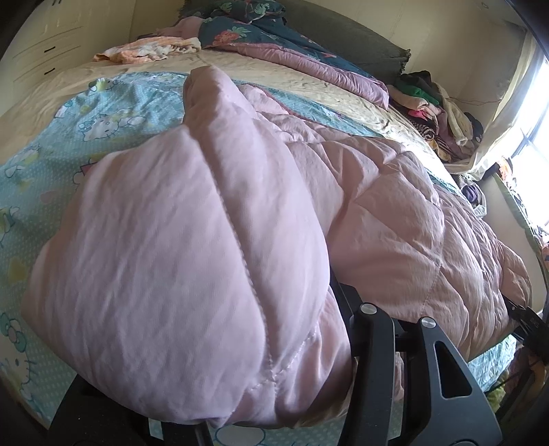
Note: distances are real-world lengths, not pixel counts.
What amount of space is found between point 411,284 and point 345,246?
1.84 inches

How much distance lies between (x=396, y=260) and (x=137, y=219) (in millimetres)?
124

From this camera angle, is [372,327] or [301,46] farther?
[301,46]

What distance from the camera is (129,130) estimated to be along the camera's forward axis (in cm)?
24.2

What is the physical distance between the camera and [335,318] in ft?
0.210

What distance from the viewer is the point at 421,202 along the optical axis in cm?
13.3

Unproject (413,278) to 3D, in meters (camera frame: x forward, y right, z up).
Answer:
(0.100, 0.081, -0.035)

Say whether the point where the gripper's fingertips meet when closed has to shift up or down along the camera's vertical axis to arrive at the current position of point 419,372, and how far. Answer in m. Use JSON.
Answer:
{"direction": "down", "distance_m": 0.018}

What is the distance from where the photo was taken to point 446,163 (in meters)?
1.349

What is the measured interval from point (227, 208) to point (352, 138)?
193mm

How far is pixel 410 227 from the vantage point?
12.0 cm

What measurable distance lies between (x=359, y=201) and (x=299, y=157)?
4.9 cm

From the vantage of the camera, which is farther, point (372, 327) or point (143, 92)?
point (143, 92)

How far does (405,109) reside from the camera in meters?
1.340

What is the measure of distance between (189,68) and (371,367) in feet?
2.553

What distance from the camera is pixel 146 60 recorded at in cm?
52.1

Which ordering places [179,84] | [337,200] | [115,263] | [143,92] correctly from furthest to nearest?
[179,84], [143,92], [337,200], [115,263]

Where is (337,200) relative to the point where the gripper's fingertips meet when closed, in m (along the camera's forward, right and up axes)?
(0.000, 0.040, 0.046)

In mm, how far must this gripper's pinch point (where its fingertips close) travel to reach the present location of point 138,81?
554

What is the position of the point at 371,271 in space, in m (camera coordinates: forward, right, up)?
(0.107, 0.055, -0.030)

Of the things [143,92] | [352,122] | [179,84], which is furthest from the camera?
[352,122]

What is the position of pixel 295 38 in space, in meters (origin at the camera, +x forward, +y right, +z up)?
(0.968, 0.135, 1.134)

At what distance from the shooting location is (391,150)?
0.632ft

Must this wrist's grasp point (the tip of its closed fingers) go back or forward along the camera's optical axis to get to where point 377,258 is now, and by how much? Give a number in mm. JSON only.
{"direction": "back", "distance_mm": 22}

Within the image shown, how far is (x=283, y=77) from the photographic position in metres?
0.718

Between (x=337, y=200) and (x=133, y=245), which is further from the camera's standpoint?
(x=337, y=200)

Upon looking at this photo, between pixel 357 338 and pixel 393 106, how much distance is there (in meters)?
2.025
